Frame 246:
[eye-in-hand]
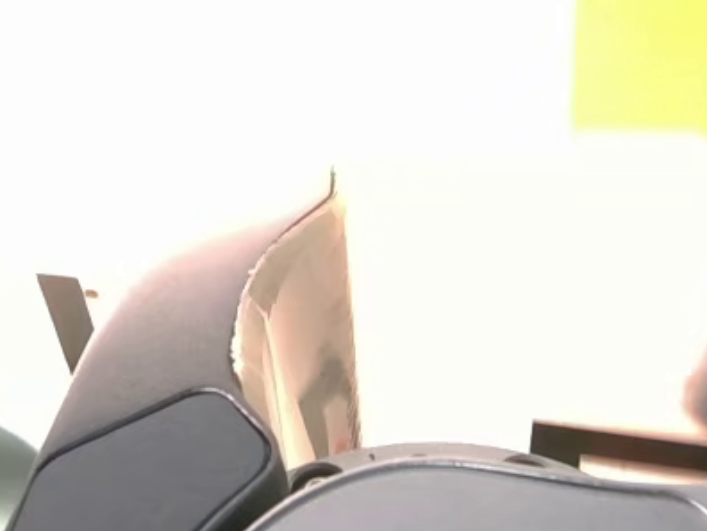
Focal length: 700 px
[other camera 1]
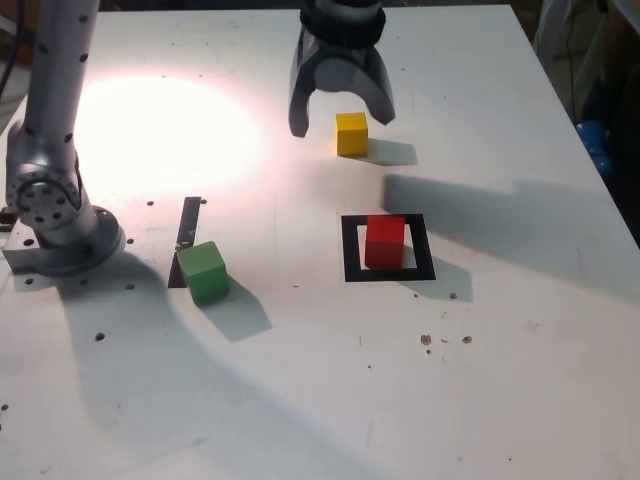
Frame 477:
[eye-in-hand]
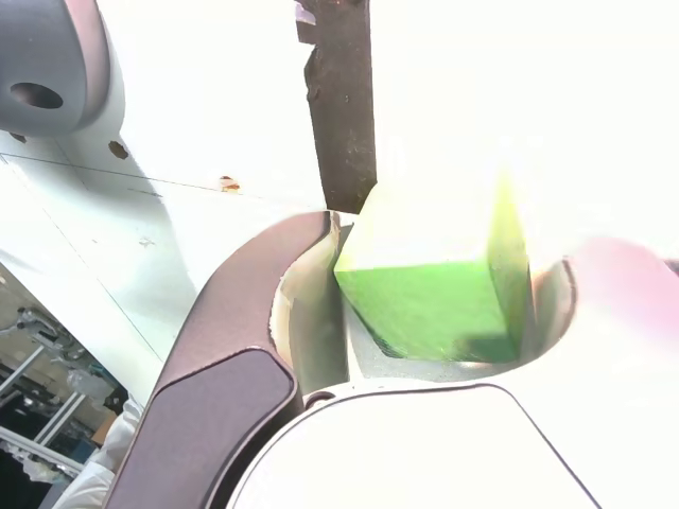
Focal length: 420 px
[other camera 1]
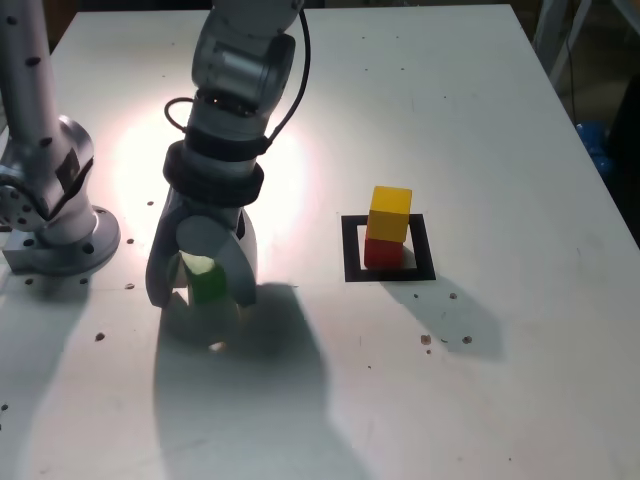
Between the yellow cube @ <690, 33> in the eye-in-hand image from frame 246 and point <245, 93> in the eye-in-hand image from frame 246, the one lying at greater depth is point <245, 93> in the eye-in-hand image from frame 246.
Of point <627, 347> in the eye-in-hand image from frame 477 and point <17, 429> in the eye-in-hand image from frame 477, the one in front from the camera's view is point <627, 347> in the eye-in-hand image from frame 477.
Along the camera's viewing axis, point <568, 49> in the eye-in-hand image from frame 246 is 178 millimetres out.
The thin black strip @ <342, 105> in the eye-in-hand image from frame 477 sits 119 millimetres from the camera.
